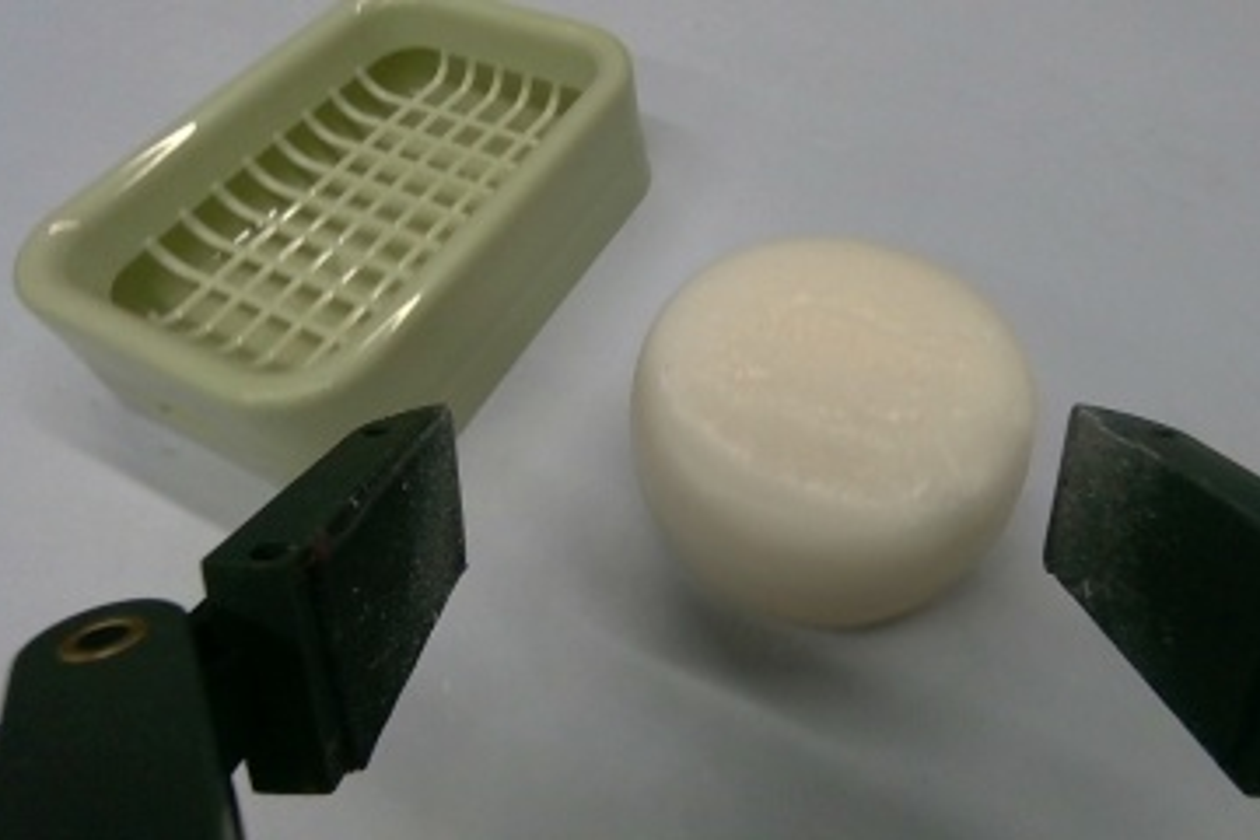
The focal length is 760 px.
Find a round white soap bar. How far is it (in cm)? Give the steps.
Position in the image: (834, 393)
Opposite edges: (633, 382), (1020, 479)
Apparent size = sqrt((1020 - 633)^2 + (479 - 382)^2) = 399 px
True size ≈ 6.1 cm
Distance = focal length * true size / apparent size = 760 * 6.1 / 399 = 11.6 cm
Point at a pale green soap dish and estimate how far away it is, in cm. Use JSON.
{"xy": [302, 274], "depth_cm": 16.1}
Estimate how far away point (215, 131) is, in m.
0.167
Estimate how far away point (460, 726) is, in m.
0.128
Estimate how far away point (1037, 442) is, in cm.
15.4
